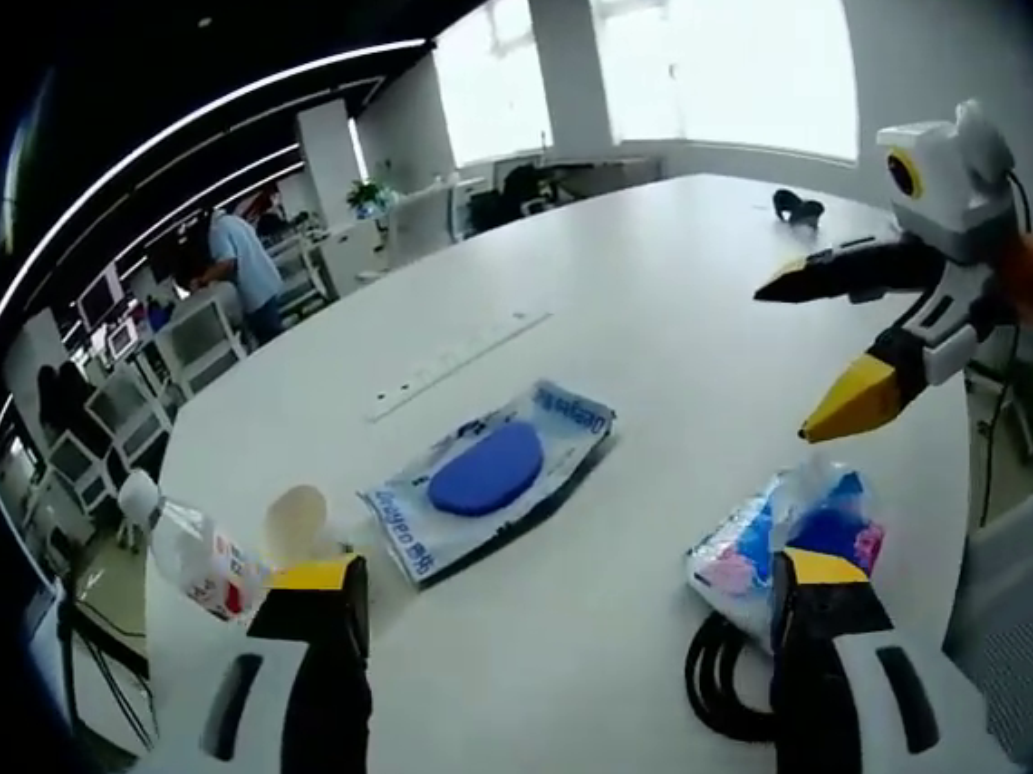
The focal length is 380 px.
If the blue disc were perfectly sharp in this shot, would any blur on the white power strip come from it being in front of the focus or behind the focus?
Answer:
behind the focus
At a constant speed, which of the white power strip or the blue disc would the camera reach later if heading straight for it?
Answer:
the white power strip
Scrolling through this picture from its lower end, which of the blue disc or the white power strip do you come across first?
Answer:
the blue disc
